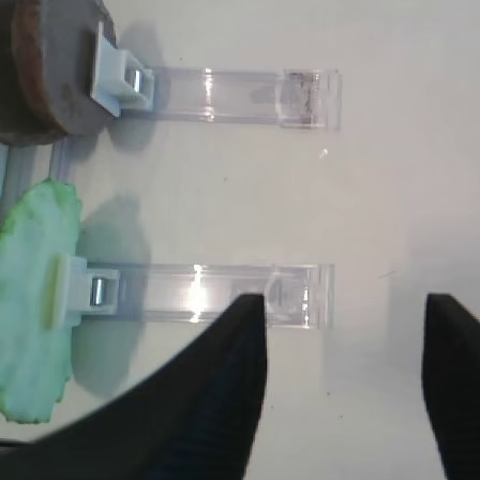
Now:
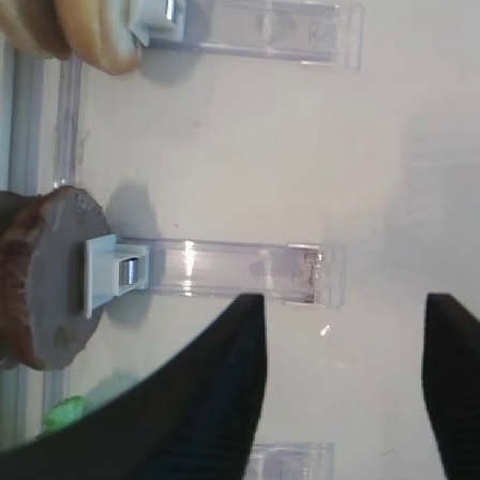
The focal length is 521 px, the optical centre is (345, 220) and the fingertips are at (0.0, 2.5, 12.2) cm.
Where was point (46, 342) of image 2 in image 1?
[54, 83]
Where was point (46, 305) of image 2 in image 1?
[57, 47]
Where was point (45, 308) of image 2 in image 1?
[56, 47]
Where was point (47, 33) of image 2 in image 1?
out of view
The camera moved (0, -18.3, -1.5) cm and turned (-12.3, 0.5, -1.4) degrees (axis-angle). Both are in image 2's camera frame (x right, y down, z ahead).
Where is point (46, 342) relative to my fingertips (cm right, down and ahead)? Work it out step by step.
Match in image 1: (54, 83)
Lens distortion: small
With the camera's turn undone = (54, 83) rotated by (12.3, -0.5, 1.4) degrees = (27, -55)
Shift in y = -55 - 342 = -397 px
Pixels from centre = -55 - 220 = -275 px
Depth = (focal length × move down - pixels from centre × move ahead) / shift = (521 × (-18.3) - (-275) × (-1.5)) / (-397) = (-9534.3 - 412.5) / (-397) = -9946.8 / (-397) = 25.1 cm
Right of the camera ≈ -14.3 cm
Down from the camera ≈ 5.8 cm
Offset = (right, down, depth) - fingertips = (-14.3, 5.8, 25.1) - (0.0, 2.5, 12.2) = (-14.3, 3.3, 12.9) cm
Would closing now pinch that exact spot? no
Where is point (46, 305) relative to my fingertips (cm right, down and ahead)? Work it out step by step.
Match in image 1: (57, 47)
Lens distortion: small
With the camera's turn undone = (57, 47) rotated by (12.3, -0.5, 1.4) degrees = (26, -99)
Shift in y = -99 - 305 = -404 px
Pixels from centre = -99 - 220 = -319 px
Depth = (focal length × move down - pixels from centre × move ahead) / shift = (521 × (-18.3) - (-319) × (-1.5)) / (-404) = (-9534.3 - 478.5) / (-404) = -10012.8 / (-404) = 24.8 cm
Right of the camera = (x - centre x) × depth / focal length = (46 - 345) × 24.8 / 521 = -14.2 cm
Down from the camera = (y - centre y) × depth / focal length = (305 - 220) × 24.8 / 521 = 4.0 cm
Offset = (right, down, depth) - fingertips = (-14.2, 4.0, 24.8) - (0.0, 2.5, 12.2) = (-14.2, 1.5, 12.6) cm
Would closing now pinch that exact spot? no
